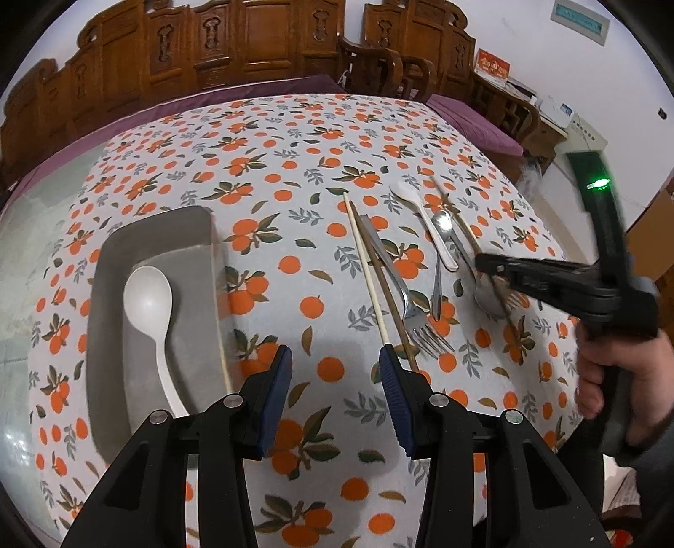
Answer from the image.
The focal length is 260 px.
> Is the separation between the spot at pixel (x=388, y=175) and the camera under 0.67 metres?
yes
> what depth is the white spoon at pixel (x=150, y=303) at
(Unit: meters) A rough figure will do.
0.18 metres
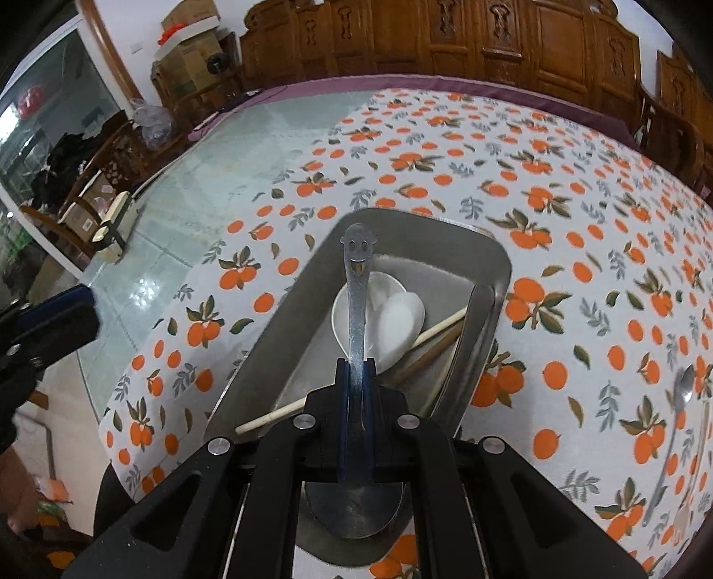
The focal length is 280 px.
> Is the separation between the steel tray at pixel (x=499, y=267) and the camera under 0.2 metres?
yes
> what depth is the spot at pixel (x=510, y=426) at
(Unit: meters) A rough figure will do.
0.14 metres
